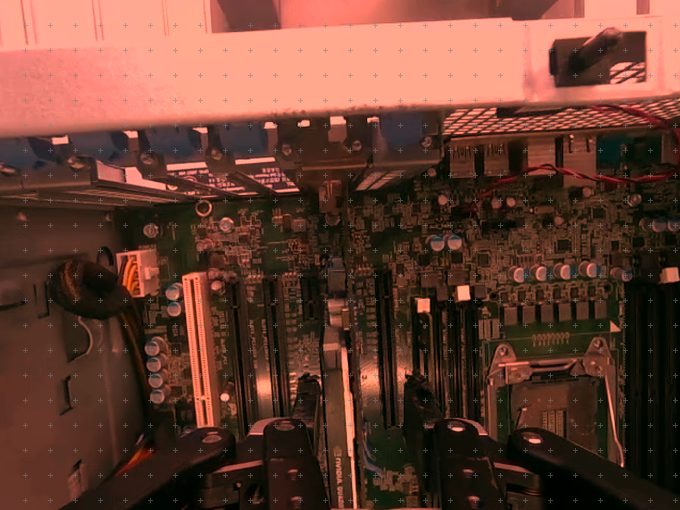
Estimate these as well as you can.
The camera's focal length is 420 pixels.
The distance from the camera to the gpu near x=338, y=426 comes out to 17 cm.
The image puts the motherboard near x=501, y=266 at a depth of 24 cm.
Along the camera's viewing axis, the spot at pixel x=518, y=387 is 24 cm out.
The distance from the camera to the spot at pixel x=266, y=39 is 8 cm.
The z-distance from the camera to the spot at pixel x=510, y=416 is 24 cm.
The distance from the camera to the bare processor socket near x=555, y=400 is 24 cm.
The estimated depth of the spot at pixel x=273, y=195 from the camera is 23 cm.
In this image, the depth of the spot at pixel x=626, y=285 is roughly 24 cm.
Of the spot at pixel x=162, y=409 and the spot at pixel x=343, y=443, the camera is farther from the spot at pixel x=162, y=409.
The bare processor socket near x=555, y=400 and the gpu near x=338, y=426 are 14 cm apart.
